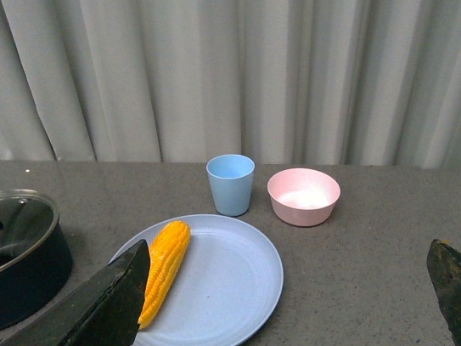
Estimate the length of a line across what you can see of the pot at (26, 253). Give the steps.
Real size ≈ 17.0 cm
Opposite edges: (27, 190), (27, 316)
Size in the image = 316 − 190 = 126 px
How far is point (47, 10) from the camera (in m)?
0.56
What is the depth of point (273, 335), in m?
0.38
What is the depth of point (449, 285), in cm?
8.9
